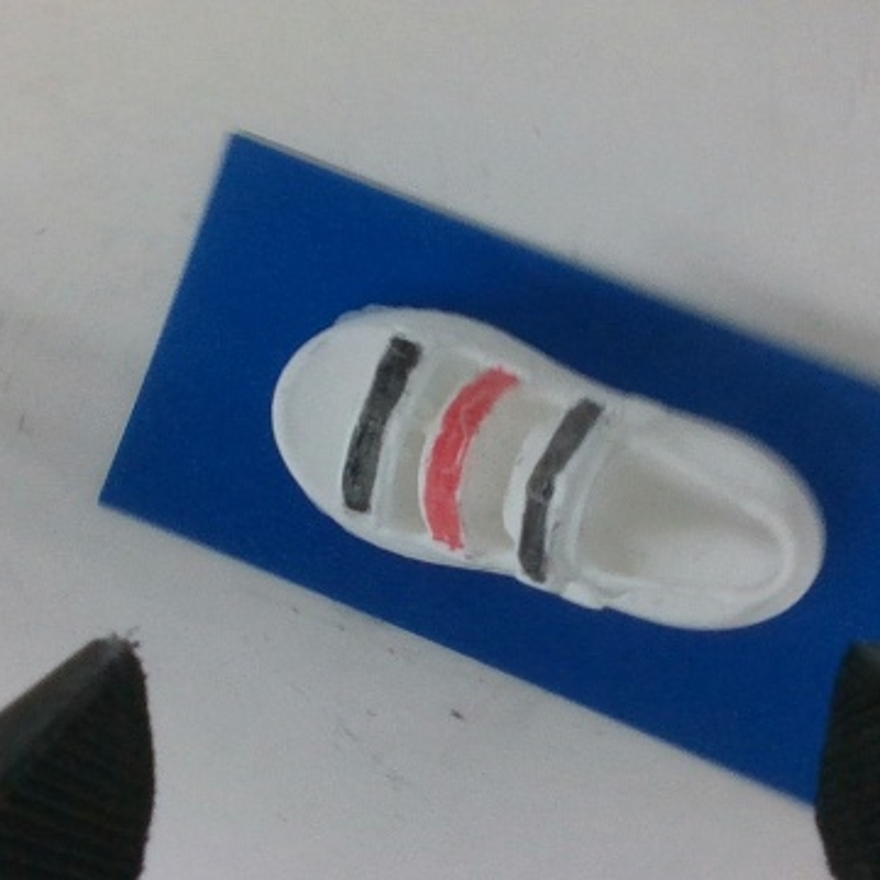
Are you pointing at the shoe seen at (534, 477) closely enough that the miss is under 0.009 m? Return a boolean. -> false
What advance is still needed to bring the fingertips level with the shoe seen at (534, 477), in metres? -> 0.108 m.
